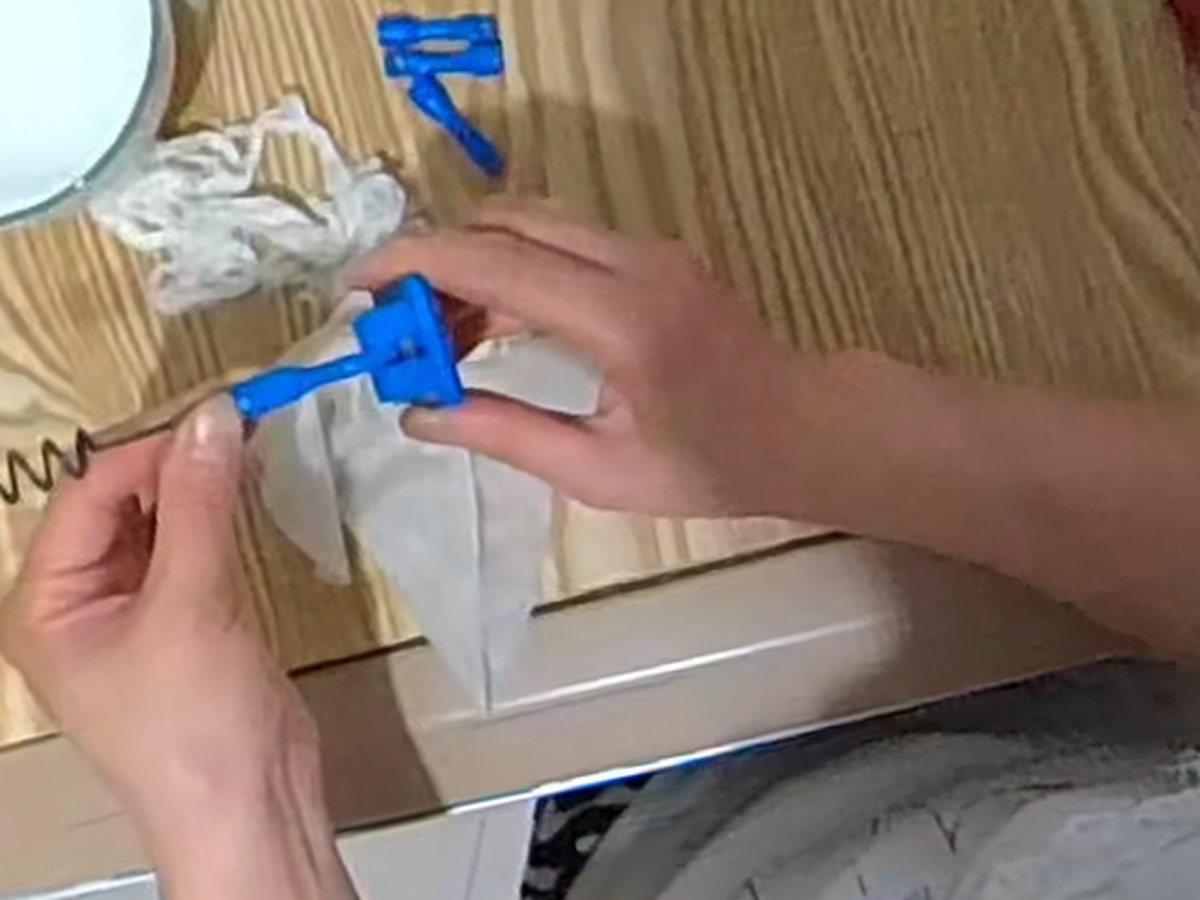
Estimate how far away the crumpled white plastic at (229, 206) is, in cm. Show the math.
Edges: (132, 257), (389, 168)
Physical size ≈ 8.6 cm
Size in the image = sqrt((389 - 132)^2 + (257 - 168)^2) = 272 px
Focal length ≈ 1510 px
Depth = focal length * physical size / size in the image = 1510 * 8.6 / 272 = 47.7 cm
